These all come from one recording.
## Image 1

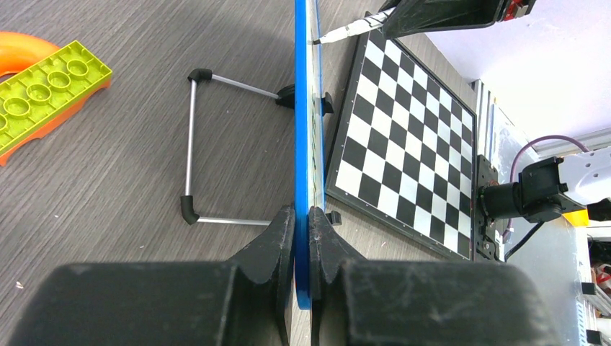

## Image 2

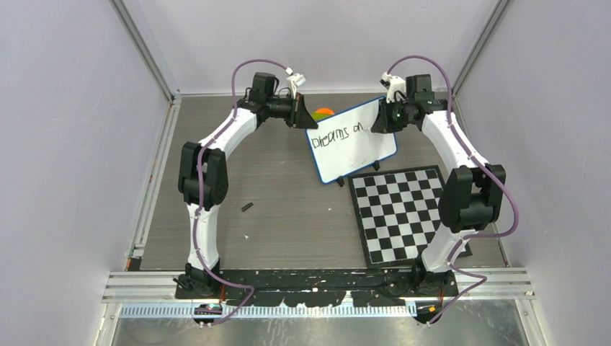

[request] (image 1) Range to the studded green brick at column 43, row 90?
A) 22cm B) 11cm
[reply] A)
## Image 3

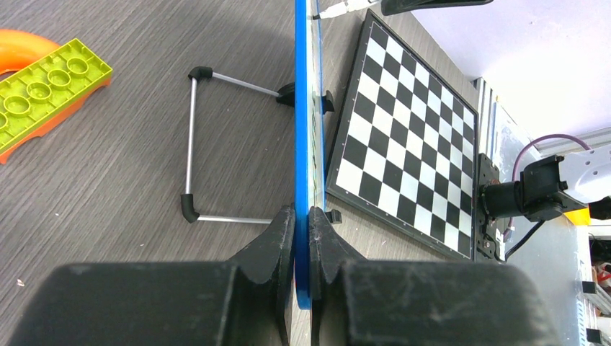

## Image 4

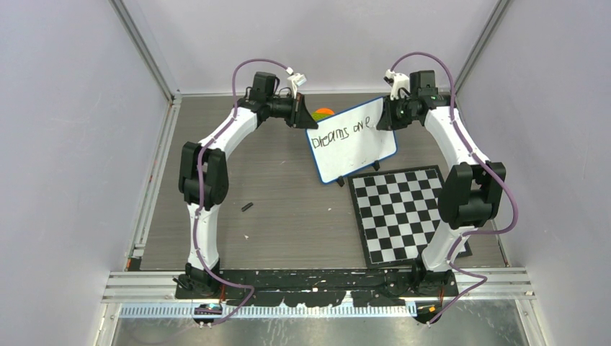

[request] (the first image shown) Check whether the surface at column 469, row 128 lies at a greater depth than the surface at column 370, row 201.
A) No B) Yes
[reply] B)
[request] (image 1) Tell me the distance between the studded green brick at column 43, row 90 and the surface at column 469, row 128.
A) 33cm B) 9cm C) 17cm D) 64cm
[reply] D)
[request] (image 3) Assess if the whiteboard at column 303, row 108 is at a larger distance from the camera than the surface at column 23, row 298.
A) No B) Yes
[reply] A)
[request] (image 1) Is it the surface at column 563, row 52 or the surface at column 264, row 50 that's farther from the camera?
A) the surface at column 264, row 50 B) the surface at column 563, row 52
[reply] B)
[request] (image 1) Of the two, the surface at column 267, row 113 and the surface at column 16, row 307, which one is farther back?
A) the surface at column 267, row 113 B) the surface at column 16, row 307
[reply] A)
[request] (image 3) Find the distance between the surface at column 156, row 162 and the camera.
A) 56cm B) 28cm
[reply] B)
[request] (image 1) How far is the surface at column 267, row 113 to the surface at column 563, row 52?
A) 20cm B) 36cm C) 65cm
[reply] C)
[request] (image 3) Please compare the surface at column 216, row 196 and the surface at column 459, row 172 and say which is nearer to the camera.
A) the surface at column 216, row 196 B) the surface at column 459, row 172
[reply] A)
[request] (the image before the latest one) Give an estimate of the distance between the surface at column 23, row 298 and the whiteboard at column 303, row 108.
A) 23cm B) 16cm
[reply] A)
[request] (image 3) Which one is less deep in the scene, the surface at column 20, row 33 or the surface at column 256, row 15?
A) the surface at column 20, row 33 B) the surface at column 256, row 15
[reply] A)
